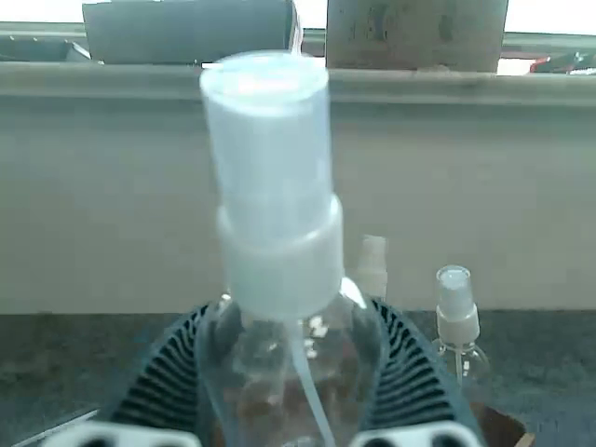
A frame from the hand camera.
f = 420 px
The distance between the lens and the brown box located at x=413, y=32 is 42.7 centimeters.
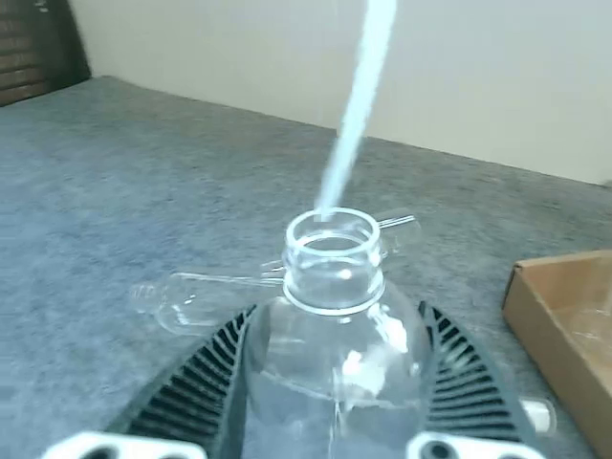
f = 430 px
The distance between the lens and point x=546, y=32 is 37.1 centimeters.
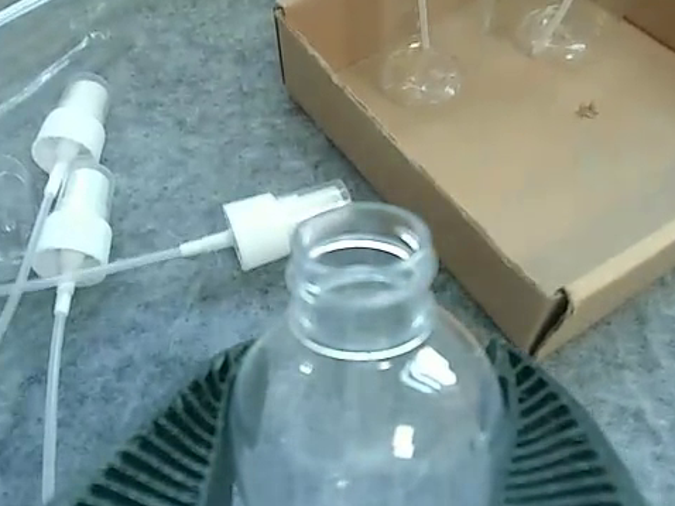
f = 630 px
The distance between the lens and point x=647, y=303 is 20.6 centimeters.
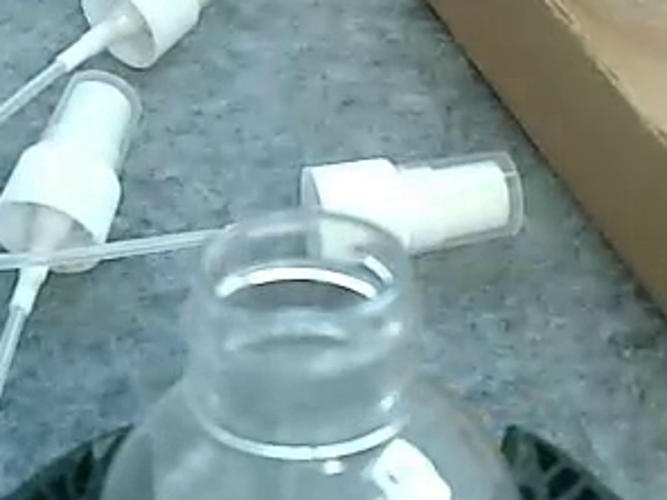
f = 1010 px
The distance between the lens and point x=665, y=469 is 18.9 centimeters.
